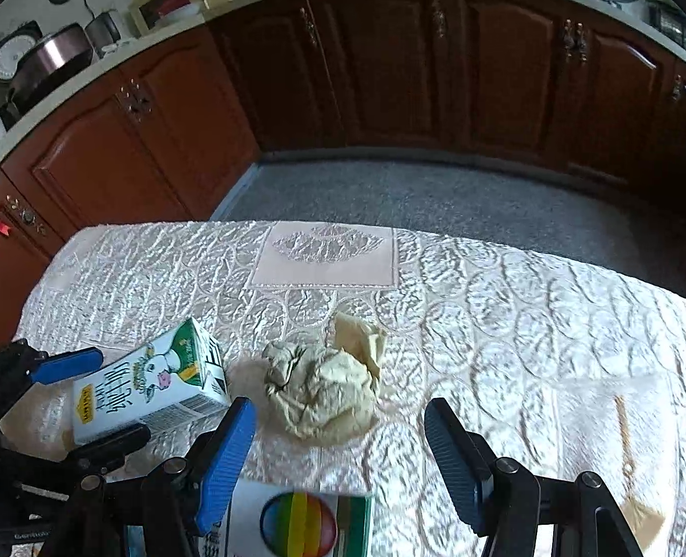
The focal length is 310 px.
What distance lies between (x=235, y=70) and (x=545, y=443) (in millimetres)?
1303

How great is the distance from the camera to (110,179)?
0.625 m

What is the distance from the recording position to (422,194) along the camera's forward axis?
1019 mm

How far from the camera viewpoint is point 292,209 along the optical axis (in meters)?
1.073

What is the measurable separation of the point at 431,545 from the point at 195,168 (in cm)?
111.0

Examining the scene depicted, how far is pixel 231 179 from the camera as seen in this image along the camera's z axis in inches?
44.15

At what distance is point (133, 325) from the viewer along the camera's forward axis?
0.689 feet

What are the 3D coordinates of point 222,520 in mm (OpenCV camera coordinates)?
(-53, 102, 97)

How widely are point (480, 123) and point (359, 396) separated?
42.93 inches

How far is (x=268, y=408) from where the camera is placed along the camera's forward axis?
154 millimetres

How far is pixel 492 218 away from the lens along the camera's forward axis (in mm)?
914

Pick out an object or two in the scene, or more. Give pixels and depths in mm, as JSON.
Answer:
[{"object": "shiny embossed cloth", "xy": [534, 330], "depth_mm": 151}, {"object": "crumpled beige paper ball", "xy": [322, 390], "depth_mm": 116}]

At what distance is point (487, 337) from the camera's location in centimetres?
15.5

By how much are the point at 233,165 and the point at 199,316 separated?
1078 millimetres

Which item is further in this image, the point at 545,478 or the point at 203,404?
the point at 203,404

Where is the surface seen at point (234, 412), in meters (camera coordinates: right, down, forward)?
(-0.038, 0.046, 0.096)

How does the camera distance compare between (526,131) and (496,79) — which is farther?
(526,131)

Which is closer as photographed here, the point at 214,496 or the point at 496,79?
the point at 214,496
